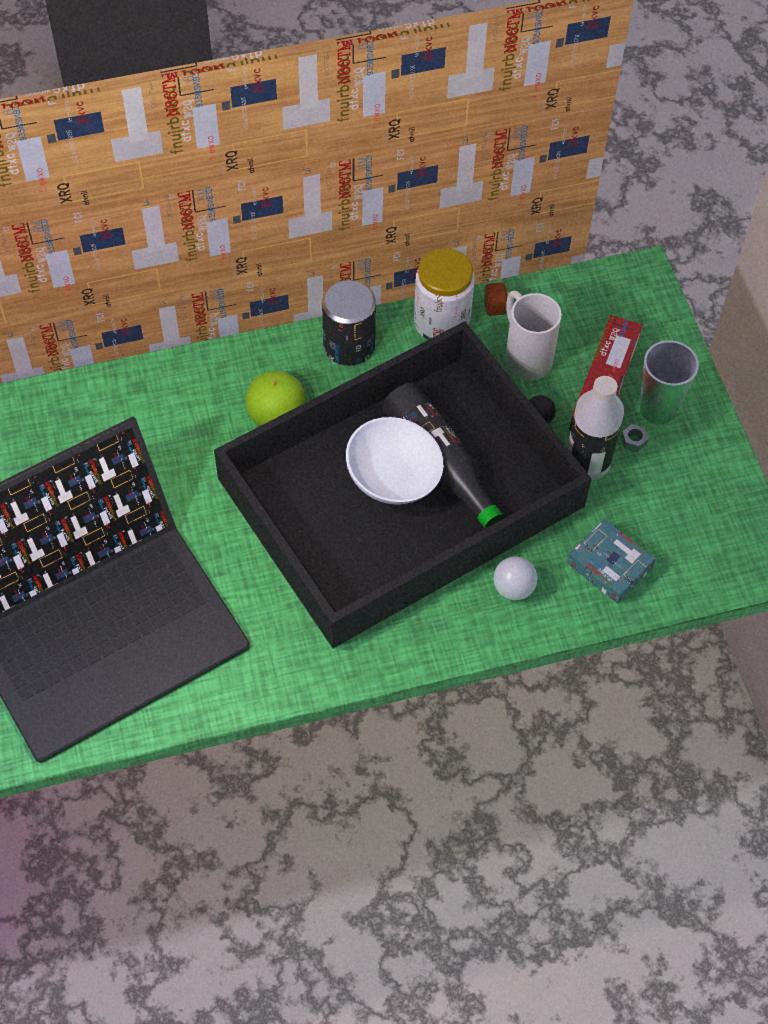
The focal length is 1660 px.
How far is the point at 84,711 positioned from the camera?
208.1 cm

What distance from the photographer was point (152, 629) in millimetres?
2138

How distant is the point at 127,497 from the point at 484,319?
1.970 feet

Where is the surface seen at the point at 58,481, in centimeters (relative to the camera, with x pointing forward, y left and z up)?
(208.3, 40.8, 3.8)

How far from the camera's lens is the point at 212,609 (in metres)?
2.154

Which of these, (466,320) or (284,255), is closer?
(466,320)

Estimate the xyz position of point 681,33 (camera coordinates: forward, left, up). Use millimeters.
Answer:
(3799, -680, 1093)

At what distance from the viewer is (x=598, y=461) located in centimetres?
223.2

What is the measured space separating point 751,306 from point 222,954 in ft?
4.432

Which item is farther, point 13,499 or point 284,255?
point 284,255

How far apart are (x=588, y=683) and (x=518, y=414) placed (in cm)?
86.5

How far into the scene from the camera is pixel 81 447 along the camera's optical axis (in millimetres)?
2076

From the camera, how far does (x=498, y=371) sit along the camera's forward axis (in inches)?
89.35

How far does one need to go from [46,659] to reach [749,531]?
37.13 inches

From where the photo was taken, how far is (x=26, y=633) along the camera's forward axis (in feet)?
6.995

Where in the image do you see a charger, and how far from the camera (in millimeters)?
(495, 298), 2373 millimeters

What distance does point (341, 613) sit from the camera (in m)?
2.084
